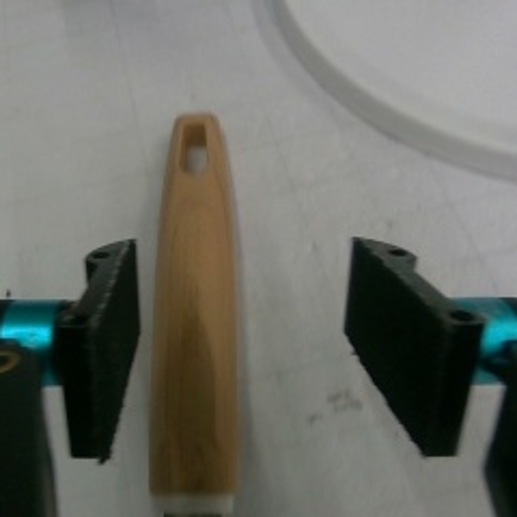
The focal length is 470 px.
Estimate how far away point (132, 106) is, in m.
0.181
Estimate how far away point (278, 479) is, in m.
0.124
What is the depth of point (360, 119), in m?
0.169
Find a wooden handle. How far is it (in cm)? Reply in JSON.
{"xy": [194, 352], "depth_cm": 11.8}
